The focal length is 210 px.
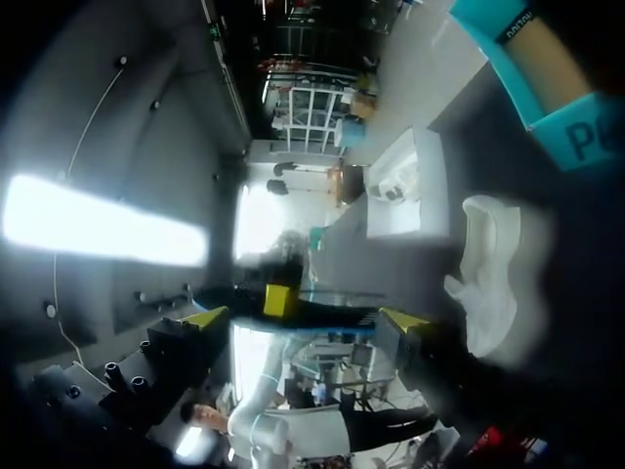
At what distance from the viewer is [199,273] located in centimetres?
396.0

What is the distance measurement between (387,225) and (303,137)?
4.292m

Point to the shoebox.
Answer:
(547, 77)

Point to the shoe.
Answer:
[487, 284]

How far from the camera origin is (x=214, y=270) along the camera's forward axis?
4504 millimetres

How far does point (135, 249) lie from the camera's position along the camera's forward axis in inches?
82.01

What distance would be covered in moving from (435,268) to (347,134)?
3.447 meters

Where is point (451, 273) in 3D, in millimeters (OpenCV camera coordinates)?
(355, 91, 407)

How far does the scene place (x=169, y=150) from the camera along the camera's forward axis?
253.1 centimetres

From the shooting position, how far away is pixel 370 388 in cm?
198.2

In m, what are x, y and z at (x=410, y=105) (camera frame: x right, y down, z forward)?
(1.157, -1.444, 1.729)

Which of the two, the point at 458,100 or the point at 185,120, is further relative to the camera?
the point at 185,120

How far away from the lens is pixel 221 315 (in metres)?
0.100

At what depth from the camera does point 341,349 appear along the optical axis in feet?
6.865

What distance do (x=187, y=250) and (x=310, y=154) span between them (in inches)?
140.65

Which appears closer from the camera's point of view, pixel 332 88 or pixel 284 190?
pixel 332 88

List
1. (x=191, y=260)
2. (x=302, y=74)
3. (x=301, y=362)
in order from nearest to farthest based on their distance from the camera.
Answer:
(x=301, y=362), (x=302, y=74), (x=191, y=260)

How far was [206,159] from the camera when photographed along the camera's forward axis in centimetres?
366.8

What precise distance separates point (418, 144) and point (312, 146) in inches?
182.43
